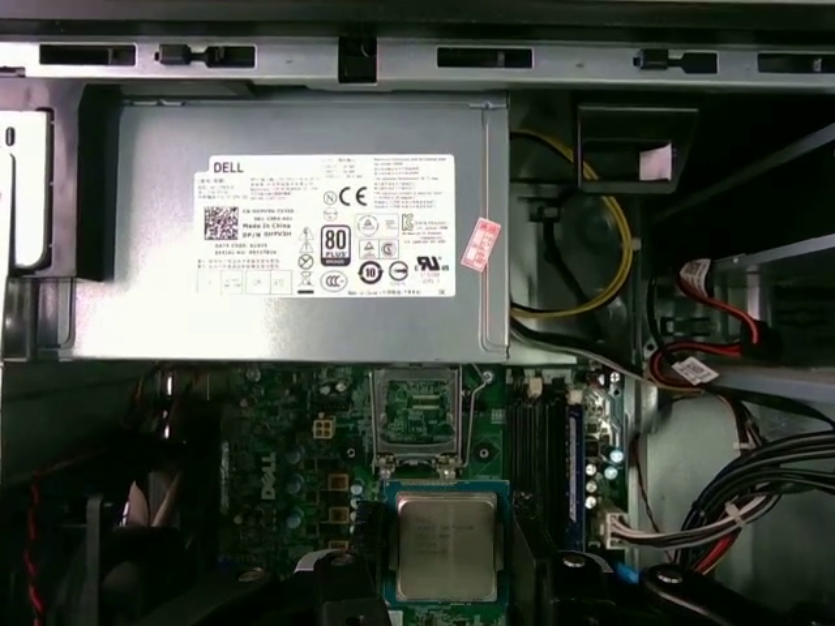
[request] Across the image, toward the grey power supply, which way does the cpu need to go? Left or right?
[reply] left
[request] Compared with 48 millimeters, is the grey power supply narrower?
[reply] nope
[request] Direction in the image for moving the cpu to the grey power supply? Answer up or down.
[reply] up
